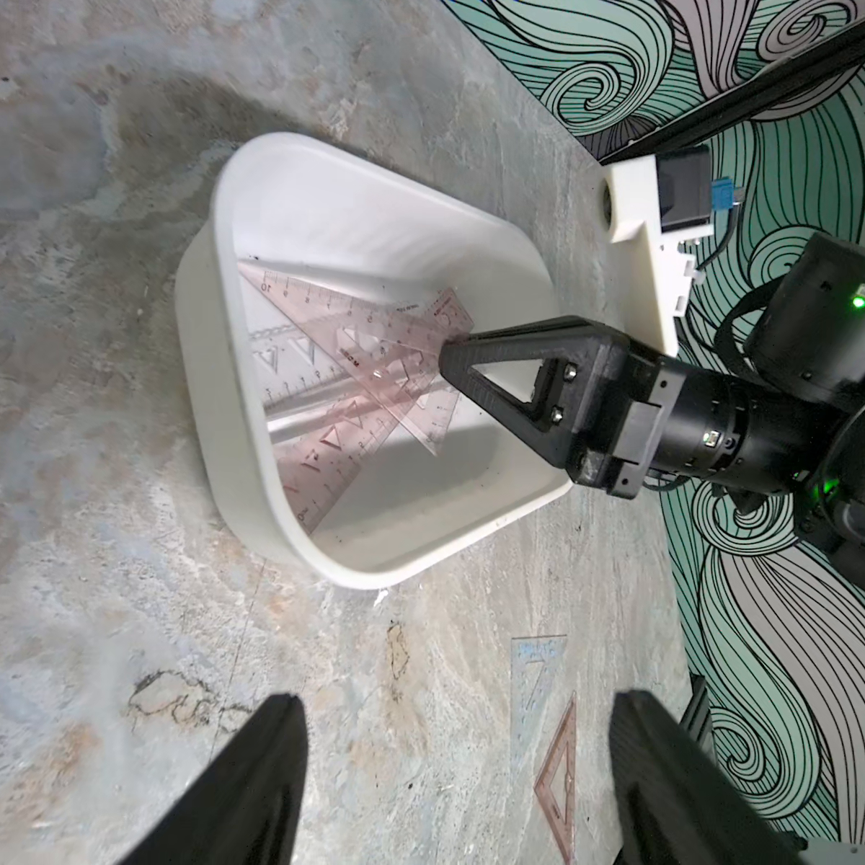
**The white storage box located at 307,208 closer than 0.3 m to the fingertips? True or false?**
True

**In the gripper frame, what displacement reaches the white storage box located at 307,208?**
0.069 m to the left, 0.077 m up, 0.181 m forward

